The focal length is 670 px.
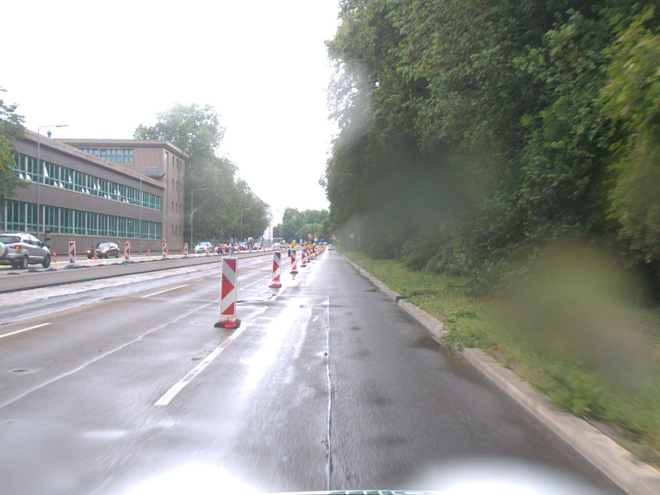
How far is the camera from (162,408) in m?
6.44

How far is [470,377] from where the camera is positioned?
8.04 meters

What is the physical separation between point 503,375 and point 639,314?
5.04m

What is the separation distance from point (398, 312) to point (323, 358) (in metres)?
6.77

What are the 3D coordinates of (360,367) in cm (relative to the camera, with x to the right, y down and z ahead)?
(40, 149, 865)

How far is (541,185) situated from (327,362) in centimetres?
710

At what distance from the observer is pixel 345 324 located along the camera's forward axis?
12945mm

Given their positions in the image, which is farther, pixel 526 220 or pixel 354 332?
pixel 526 220

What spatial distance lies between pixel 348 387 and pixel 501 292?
29.9ft

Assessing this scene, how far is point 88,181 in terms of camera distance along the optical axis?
7337 cm

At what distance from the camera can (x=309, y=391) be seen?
7.20 metres

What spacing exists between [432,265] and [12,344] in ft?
67.0

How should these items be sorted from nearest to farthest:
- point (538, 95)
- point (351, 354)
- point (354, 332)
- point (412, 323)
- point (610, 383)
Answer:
point (610, 383)
point (351, 354)
point (354, 332)
point (412, 323)
point (538, 95)

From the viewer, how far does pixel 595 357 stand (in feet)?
25.9

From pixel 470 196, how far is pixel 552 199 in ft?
6.64

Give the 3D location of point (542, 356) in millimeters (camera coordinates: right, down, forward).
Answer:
(2624, 1277, 8172)

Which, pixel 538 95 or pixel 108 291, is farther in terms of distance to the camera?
pixel 108 291

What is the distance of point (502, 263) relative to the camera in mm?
15858

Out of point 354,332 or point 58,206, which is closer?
point 354,332

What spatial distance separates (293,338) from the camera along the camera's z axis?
1139 cm

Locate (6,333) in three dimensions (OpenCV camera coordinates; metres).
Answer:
(-5.28, 1.34, 11.03)

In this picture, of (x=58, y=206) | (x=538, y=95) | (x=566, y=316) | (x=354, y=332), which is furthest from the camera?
(x=58, y=206)

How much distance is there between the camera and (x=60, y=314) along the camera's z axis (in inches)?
551
